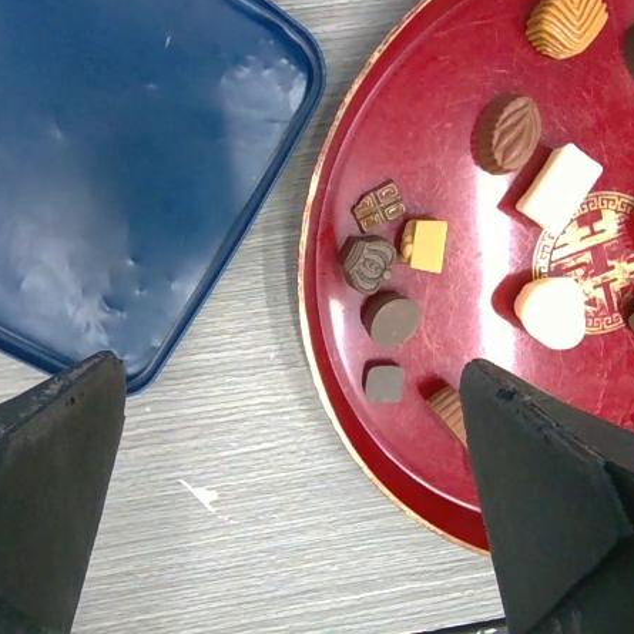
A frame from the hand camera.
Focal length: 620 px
Q: Is a right pan the correct fix for the blue box lid being off-centre?
A: no
Q: To get the blue box lid more centred, should the arm rotate the camera a bit left?
A: yes
